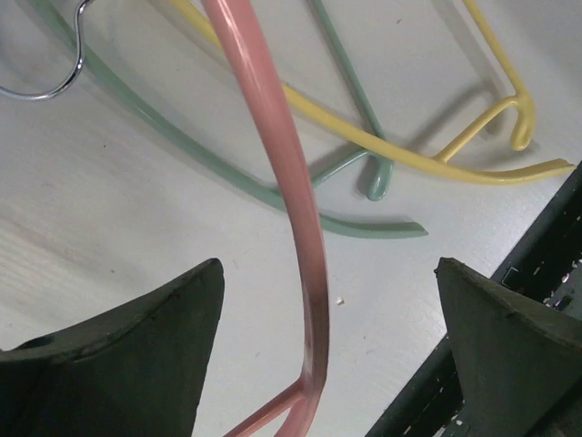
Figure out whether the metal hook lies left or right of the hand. left
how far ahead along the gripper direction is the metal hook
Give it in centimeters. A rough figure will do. approximately 8 centimeters
